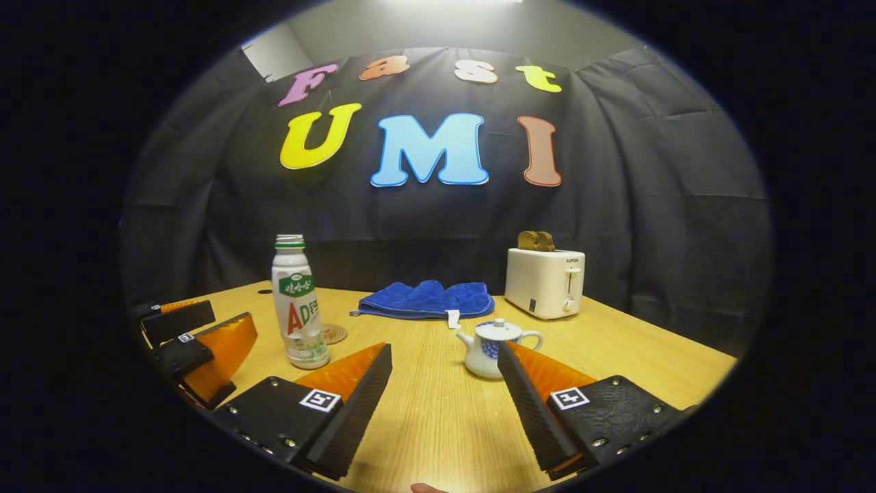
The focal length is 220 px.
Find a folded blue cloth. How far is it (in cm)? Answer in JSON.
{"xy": [428, 300], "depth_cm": 46.6}
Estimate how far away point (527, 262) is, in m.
0.48
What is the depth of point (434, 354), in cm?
30.0
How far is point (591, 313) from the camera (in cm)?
40.1
